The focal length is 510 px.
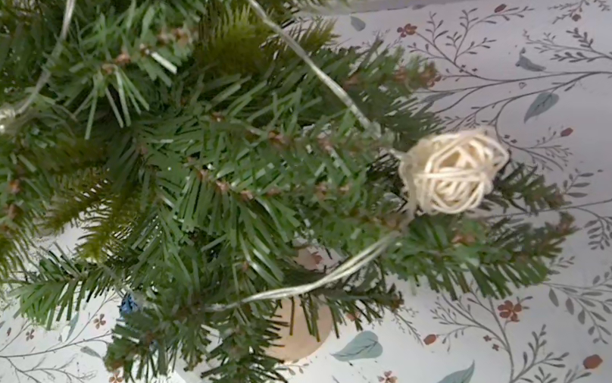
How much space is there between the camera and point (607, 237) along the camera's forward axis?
15.13 inches

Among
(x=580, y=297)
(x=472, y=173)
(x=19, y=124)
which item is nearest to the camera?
(x=19, y=124)

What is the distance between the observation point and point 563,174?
16.48 inches

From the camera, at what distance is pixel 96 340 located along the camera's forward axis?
44.1 centimetres

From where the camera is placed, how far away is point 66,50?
157mm

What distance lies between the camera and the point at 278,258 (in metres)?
0.190

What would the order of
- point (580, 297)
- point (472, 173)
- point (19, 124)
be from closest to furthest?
point (19, 124) → point (472, 173) → point (580, 297)

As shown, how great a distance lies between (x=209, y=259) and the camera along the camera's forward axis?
196 millimetres

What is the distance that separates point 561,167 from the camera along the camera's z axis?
42.3 centimetres

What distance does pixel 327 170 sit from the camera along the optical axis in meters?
0.182

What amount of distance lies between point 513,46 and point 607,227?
18.4 cm

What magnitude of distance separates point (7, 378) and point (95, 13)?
423mm

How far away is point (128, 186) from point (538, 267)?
0.529 ft

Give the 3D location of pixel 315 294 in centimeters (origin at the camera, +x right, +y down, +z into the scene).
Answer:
(0.2, 3.8, 20.6)

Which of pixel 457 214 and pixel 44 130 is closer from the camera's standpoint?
pixel 44 130

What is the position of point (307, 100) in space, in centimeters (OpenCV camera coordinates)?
(-0.1, -3.1, 19.1)

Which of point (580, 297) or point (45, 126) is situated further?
point (580, 297)

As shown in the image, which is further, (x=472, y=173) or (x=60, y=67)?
(x=472, y=173)

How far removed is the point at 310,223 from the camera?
0.186 m

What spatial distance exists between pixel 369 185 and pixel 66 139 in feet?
0.357

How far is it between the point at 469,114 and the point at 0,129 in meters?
0.403

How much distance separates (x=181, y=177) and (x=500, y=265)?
12.1 centimetres

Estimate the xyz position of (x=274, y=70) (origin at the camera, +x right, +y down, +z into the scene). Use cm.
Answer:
(-1.4, -4.3, 19.6)
